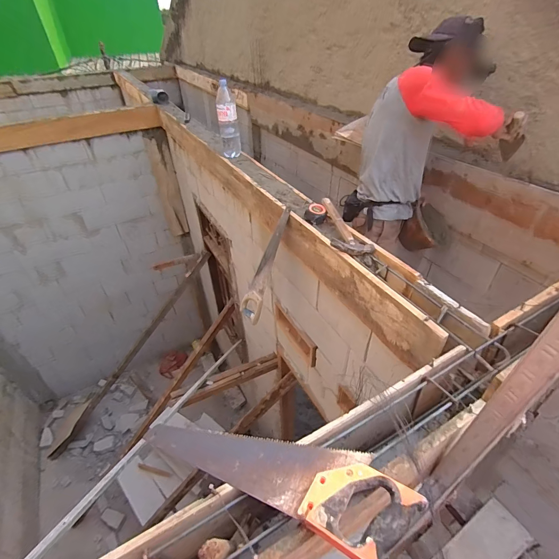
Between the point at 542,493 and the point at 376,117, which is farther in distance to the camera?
the point at 542,493

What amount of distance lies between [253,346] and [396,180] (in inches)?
62.51

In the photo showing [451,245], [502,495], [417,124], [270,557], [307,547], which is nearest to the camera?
[270,557]

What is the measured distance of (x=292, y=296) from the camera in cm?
146.1

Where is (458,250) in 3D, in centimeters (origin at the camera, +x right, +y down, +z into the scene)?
(90.7, -15.0, 161.9)

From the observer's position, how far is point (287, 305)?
151.2cm

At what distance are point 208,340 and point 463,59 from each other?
2256 millimetres

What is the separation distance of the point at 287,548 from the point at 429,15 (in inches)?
80.63

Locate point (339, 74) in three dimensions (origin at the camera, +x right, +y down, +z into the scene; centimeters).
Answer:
(39.2, -133.9, 205.2)

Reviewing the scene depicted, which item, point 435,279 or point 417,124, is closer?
point 417,124

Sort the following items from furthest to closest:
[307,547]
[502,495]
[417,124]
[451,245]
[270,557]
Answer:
[502,495] → [451,245] → [417,124] → [307,547] → [270,557]

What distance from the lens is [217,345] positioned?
277.8 centimetres

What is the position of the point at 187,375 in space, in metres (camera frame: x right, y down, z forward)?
(-0.729, 0.757, 2.531)

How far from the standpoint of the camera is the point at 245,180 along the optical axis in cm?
139.8

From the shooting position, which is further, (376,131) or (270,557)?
(376,131)

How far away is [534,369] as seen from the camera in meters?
0.39

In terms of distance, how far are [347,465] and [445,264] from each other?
1487 millimetres

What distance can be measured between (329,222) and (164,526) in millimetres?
883

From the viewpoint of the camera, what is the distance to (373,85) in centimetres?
187.1

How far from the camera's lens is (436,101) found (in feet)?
3.33

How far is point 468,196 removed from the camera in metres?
1.48

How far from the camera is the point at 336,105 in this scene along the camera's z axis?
2.11 metres

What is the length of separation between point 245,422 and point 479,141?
1.96 metres
